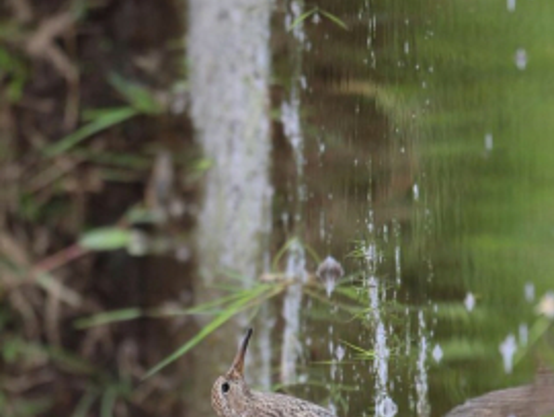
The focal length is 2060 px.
Estimate how far from the lens the grass blade at 91,130 is. [centimeters] Answer in a sentence. In this image, the depth of the grass blade at 91,130 is roughly 178 centimetres.
